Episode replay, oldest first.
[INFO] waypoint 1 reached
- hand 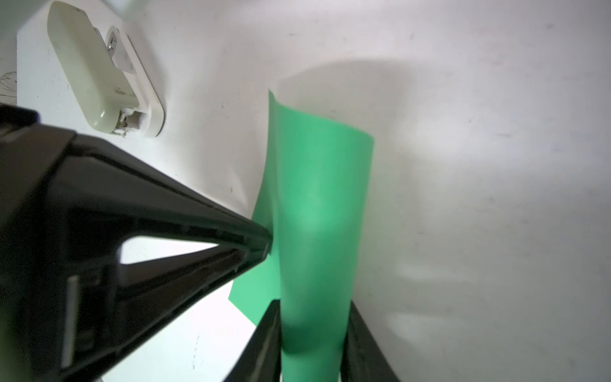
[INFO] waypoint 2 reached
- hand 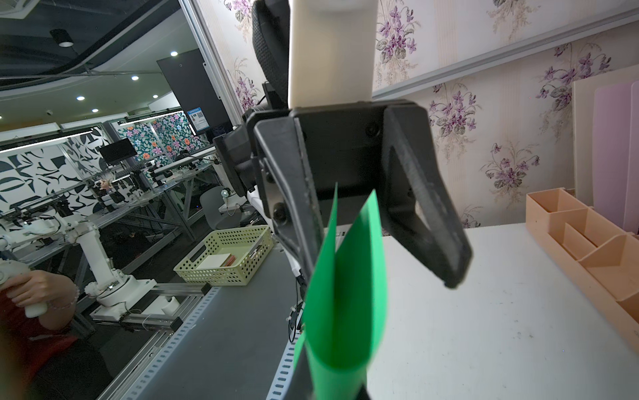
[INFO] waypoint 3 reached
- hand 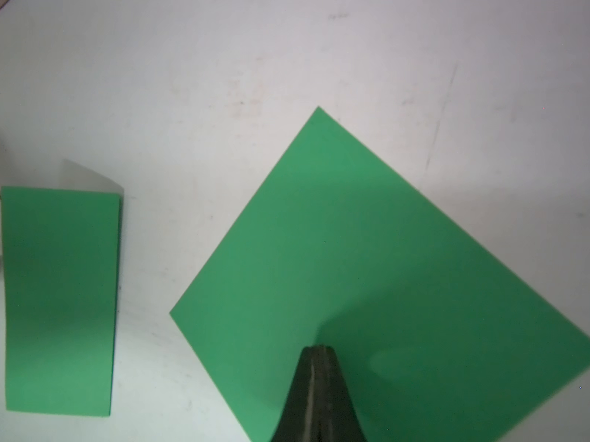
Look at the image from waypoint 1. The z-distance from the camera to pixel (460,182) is 7 cm.
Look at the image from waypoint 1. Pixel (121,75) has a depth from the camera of 14 cm.
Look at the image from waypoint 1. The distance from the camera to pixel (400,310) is 9 cm.
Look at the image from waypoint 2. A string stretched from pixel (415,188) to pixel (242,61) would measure 69 cm.
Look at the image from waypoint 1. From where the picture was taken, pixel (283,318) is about 7 cm away.
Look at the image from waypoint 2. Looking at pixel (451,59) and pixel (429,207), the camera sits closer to pixel (429,207).
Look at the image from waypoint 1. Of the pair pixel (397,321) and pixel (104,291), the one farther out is pixel (397,321).
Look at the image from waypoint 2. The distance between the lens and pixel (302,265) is 10 cm.
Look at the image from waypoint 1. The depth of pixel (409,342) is 9 cm.
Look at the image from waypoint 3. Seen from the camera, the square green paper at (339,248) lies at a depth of 10 cm.
